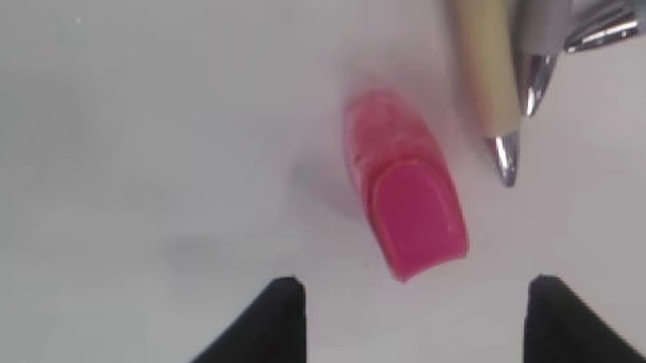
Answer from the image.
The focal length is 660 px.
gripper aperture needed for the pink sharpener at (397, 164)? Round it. 2 cm
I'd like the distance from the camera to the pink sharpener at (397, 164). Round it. 13 cm
